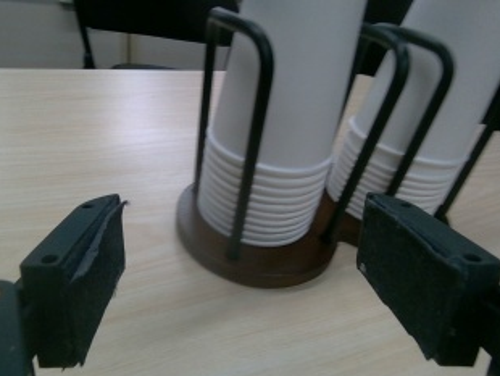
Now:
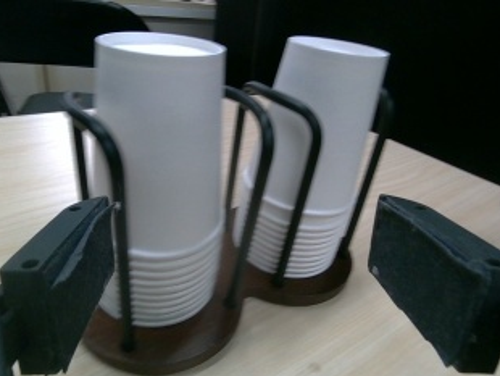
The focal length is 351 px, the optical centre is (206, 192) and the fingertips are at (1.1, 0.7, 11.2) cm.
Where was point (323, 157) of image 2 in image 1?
[447, 101]
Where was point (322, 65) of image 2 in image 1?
[465, 2]
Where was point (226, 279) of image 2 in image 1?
[321, 221]
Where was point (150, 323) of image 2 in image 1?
[253, 241]
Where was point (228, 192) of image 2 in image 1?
[335, 134]
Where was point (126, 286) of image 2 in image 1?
[245, 201]
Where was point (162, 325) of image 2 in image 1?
[262, 245]
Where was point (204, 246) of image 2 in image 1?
[317, 170]
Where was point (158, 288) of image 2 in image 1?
[271, 205]
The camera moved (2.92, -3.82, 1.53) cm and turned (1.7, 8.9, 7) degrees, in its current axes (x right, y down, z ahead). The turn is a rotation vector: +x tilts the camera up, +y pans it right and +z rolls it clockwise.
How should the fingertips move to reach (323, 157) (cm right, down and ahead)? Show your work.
In image 1: (447, 101)
Lens distortion: small
Corrected for the turn = (447, 101) rotated by (-1.7, -8.9, -7) degrees = (362, 96)
Shift in y = 96 - 157 = -61 px
Pixels from centre = 96 - 192 = -96 px
Depth = (focal length × move down - pixels from centre × move ahead) / shift = (351 × (-3.82) - (-96) × 1.53) / (-61) = (-1340.82 - (-146.88)) / (-61) = -1193.94 / (-61) = 19.6 cm
Right of the camera = (x - centre x) × depth / focal length = (323 - 206) × 19.6 / 351 = 6.5 cm
Down from the camera = (y - centre y) × depth / focal length = (157 - 192) × 19.6 / 351 = -2.0 cm
Offset = (right, down, depth) - fingertips = (6.5, -2.0, 19.6) - (1.1, 0.7, 11.2) = (5.4, -2.7, 8.4) cm
Would the fingertips close on that exact spot? no
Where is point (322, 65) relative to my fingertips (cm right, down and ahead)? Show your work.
In image 1: (465, 2)
Lens distortion: small
Corrected for the turn = (465, 2) rotated by (-1.7, -8.9, -7) degrees = (365, 7)
Shift in y = 7 - 65 = -58 px
Pixels from centre = 7 - 192 = -185 px
Depth = (focal length × move down - pixels from centre × move ahead) / shift = (351 × (-3.82) - (-185) × 1.53) / (-58) = (-1340.82 - (-283.05)) / (-58) = -1057.77 / (-58) = 18.2 cm
Right of the camera = (x - centre x) × depth / focal length = (322 - 206) × 18.2 / 351 = 6.0 cm
Down from the camera = (y - centre y) × depth / focal length = (65 - 192) × 18.2 / 351 = -6.6 cm
Offset = (right, down, depth) - fingertips = (6.0, -6.6, 18.2) - (1.1, 0.7, 11.2) = (4.9, -7.3, 7.0) cm
Would the fingertips close on that exact spot? no
